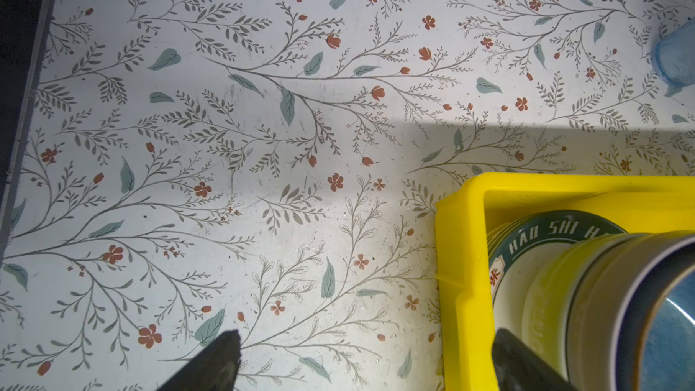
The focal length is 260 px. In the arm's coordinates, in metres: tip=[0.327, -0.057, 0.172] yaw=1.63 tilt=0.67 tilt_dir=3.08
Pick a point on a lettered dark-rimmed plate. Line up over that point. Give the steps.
Lettered dark-rimmed plate: at (553, 230)
Where the gripper would land: (343, 288)
Gap right in the image ≈ 0.191 m
Gap up in the image ≈ 0.051 m
Image right, in the arm's axes = (cos(yaw), sin(yaw)) = (cos(1.63), sin(1.63)) = (-0.059, 0.998)
Image up, in the arm's axes = (-sin(yaw), cos(yaw)) = (-0.998, -0.059)
Move = gap right * image right + gap up * image up = 0.191 * (-0.059, 0.998) + 0.051 * (-0.998, -0.059) = (-0.062, 0.188) m
Target = tip + move = (0.327, -0.057) + (-0.062, 0.188) = (0.265, 0.131) m
Distance to move = sqrt((-0.062)^2 + 0.188^2) = 0.198 m
Lined up before the move (within 0.02 m)? 0.198 >= 0.02, so no
